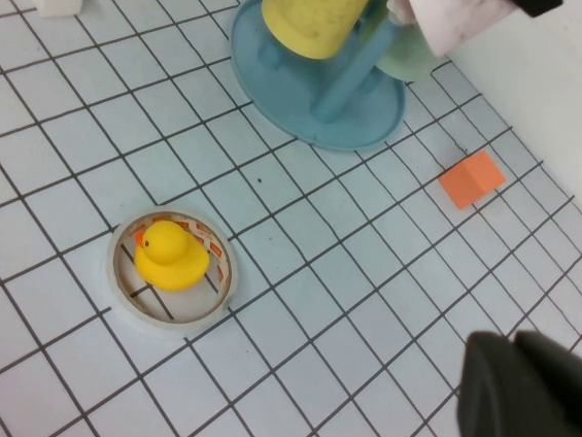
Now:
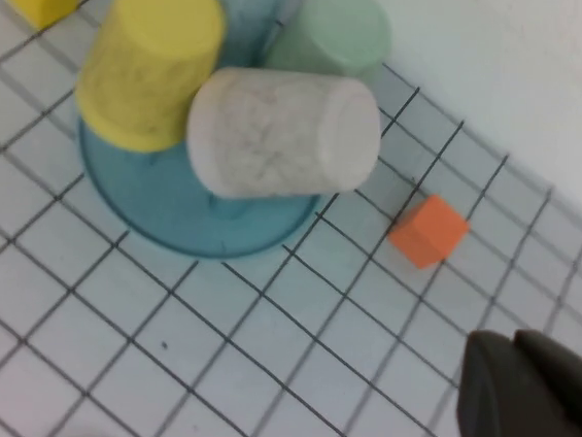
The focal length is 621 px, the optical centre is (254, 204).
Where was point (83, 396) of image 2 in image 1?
[197, 187]
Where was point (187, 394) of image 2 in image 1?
[269, 216]
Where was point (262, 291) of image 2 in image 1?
[337, 176]
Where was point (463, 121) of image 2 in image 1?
[512, 126]
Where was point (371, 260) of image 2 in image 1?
[422, 189]
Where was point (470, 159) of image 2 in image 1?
[513, 154]
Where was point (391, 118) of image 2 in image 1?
[457, 105]
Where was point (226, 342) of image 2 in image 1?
[303, 197]
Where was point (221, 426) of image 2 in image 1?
[289, 245]
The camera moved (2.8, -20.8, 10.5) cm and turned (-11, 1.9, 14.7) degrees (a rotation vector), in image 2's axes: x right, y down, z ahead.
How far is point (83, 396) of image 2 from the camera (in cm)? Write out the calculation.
Match in image 1: (197, 187)
Lens distortion: small
Without the rotation = (197, 187) rotated by (11, -1.9, -14.7) degrees = (157, 85)
Disparity in y = 85 - 396 = -311 px
Pixels from centre = 85 - 204 = -119 px
Depth = (focal length * move down - pixels from centre * move ahead) / disparity = (621 * (-20.8) - (-119) * 10.5) / (-311) = (-12916.8 - (-1249.5)) / (-311) = -11667.3 / (-311) = 37.5 cm
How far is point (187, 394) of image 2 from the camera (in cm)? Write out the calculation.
Match in image 1: (269, 216)
Lens distortion: small
Without the rotation = (269, 216) rotated by (11, -1.9, -14.7) degrees = (236, 95)
Disparity in y = 95 - 394 = -299 px
Pixels from centre = 95 - 204 = -109 px
Depth = (focal length * move down - pixels from centre * move ahead) / disparity = (621 * (-20.8) - (-109) * 10.5) / (-299) = (-12916.8 - (-1144.5)) / (-299) = -11772.3 / (-299) = 39.4 cm
